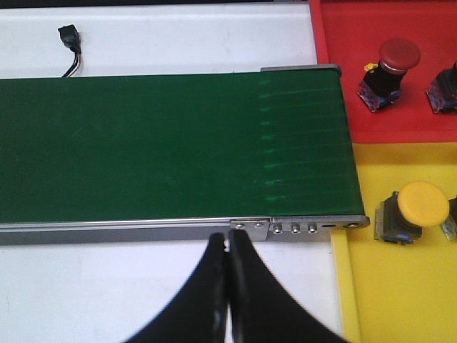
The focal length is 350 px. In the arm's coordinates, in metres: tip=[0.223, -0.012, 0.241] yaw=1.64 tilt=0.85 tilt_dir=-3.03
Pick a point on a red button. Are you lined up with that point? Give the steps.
Red button: pixel (398, 53)
Going straight down, the gripper lands at: (248, 317)
Gap right in the image ≈ 0.157 m
Gap up in the image ≈ 0.224 m
Image right, in the arm's axes = (cos(yaw), sin(yaw)) = (cos(1.64), sin(1.64)) = (-0.069, 0.998)
Image up, in the arm's axes = (-sin(yaw), cos(yaw)) = (-0.998, -0.069)
Move = gap right × image right + gap up × image up = 0.157 × (-0.069, 0.998) + 0.224 × (-0.998, -0.069) = (-0.234, 0.141) m
Goal = tip + move = (0.223, -0.012) + (-0.234, 0.141) = (-0.011, 0.129) m
Distance to move = √((-0.234)² + 0.141²) = 0.273 m
Lined up (within 0.02 m)? 0.273 ≥ 0.02, so no
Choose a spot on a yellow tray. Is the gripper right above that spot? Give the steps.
Yellow tray: pixel (398, 289)
Going straight down, the gripper lands at: (248, 317)
Gap right in the image ≈ 0.137 m
Gap up in the image ≈ 0.021 m
Image right, in the arm's axes = (cos(yaw), sin(yaw)) = (cos(1.64), sin(1.64)) = (-0.069, 0.998)
Image up, in the arm's axes = (-sin(yaw), cos(yaw)) = (-0.998, -0.069)
Move = gap right × image right + gap up × image up = 0.137 × (-0.069, 0.998) + 0.021 × (-0.998, -0.069) = (-0.030, 0.135) m
Goal = tip + move = (0.223, -0.012) + (-0.030, 0.135) = (0.193, 0.123) m
Distance to move = √((-0.030)² + 0.135²) = 0.138 m
Lined up (within 0.02 m)? 0.138 ≥ 0.02, so no
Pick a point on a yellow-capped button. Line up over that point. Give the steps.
Yellow-capped button: pixel (423, 203)
Going straight down, the gripper lands at: (248, 317)
Gap right in the image ≈ 0.141 m
Gap up in the image ≈ 0.073 m
Image right, in the arm's axes = (cos(yaw), sin(yaw)) = (cos(1.64), sin(1.64)) = (-0.069, 0.998)
Image up, in the arm's axes = (-sin(yaw), cos(yaw)) = (-0.998, -0.069)
Move = gap right × image right + gap up × image up = 0.141 × (-0.069, 0.998) + 0.073 × (-0.998, -0.069) = (-0.083, 0.136) m
Goal = tip + move = (0.223, -0.012) + (-0.083, 0.136) = (0.140, 0.124) m
Distance to move = √((-0.083)² + 0.136²) = 0.159 m
Lined up already (within 0.02 m)? 0.159 ≥ 0.02, so no
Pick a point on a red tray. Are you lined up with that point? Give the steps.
Red tray: pixel (351, 28)
Going straight down, the gripper lands at: (248, 317)
Gap right in the image ≈ 0.150 m
Gap up in the image ≈ 0.339 m
Image right, in the arm's axes = (cos(yaw), sin(yaw)) = (cos(1.64), sin(1.64)) = (-0.069, 0.998)
Image up, in the arm's axes = (-sin(yaw), cos(yaw)) = (-0.998, -0.069)
Move = gap right × image right + gap up × image up = 0.150 × (-0.069, 0.998) + 0.339 × (-0.998, -0.069) = (-0.349, 0.126) m
Goal = tip + move = (0.223, -0.012) + (-0.349, 0.126) = (-0.126, 0.114) m
Distance to move = √((-0.349)² + 0.126²) = 0.371 m
Lined up (within 0.02 m)? 0.371 ≥ 0.02, so no
